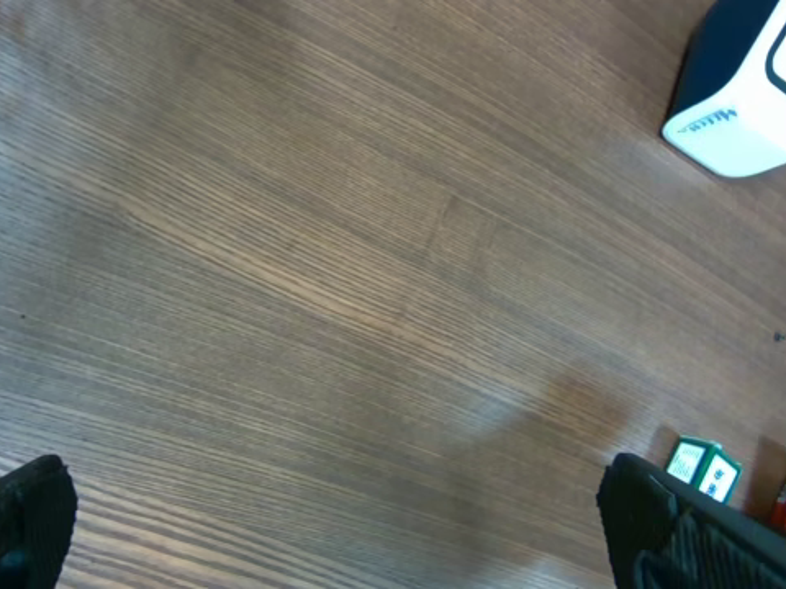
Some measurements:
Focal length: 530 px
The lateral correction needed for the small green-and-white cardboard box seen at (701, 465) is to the right.
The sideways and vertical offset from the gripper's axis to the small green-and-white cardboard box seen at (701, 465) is 243 mm right and 185 mm down.
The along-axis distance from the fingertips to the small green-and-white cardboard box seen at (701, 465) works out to 197 mm.
